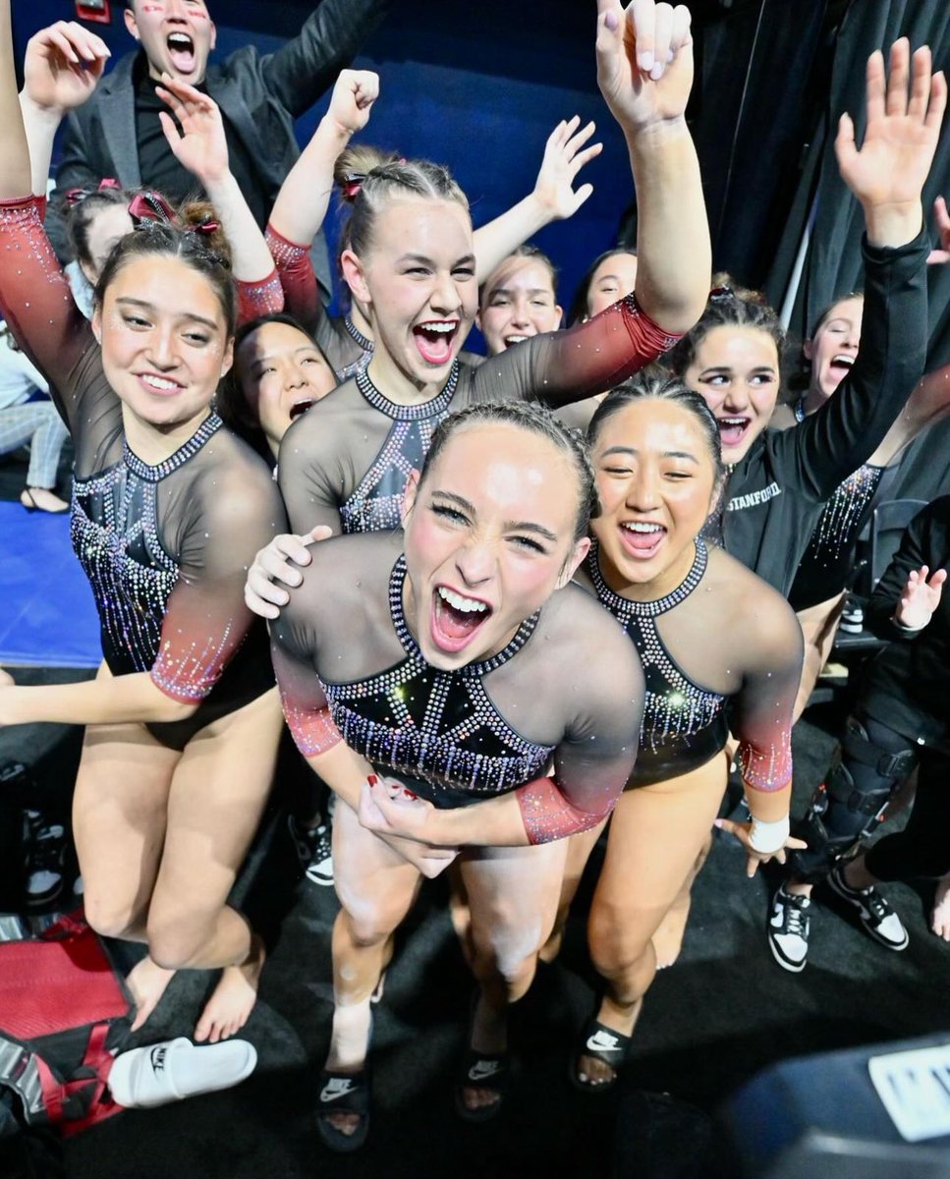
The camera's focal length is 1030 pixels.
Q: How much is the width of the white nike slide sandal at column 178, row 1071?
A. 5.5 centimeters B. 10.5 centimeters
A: B
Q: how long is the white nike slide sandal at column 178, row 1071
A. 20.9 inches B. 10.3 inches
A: B
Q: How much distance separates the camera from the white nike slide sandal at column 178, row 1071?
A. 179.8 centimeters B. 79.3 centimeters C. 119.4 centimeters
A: A
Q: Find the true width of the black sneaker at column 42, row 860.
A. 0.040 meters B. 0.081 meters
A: B
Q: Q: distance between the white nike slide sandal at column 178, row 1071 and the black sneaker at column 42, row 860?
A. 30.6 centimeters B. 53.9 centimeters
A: B
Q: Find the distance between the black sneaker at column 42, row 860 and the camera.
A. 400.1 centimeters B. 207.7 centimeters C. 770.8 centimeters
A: B
